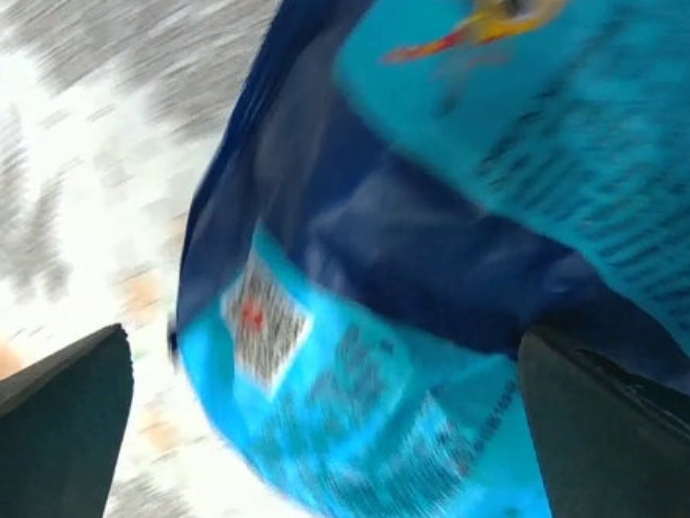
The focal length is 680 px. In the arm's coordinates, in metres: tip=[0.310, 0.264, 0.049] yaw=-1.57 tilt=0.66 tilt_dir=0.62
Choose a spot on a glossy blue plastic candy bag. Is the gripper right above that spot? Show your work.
Glossy blue plastic candy bag: at (626, 66)
Going straight down, the gripper lands at: (324, 337)
Offset right in the image: about 0.054 m
Offset up in the image: about 0.060 m
Image right, in the arm's axes = (cos(yaw), sin(yaw)) = (cos(-1.57), sin(-1.57)) = (0.001, -1.000)
Image up, in the arm's axes = (-sin(yaw), cos(yaw)) = (1.000, 0.001)
Move = offset right * image right + offset up * image up = 0.054 * (0.001, -1.000) + 0.060 * (1.000, 0.001) = (0.060, -0.054) m
Goal = tip + move = (0.310, 0.264) + (0.060, -0.054) = (0.370, 0.210) m
Length of the move = sqrt(0.060^2 + (-0.054)^2) = 0.081 m
Lined up (within 0.02 m)? 0.081 >= 0.02, so no
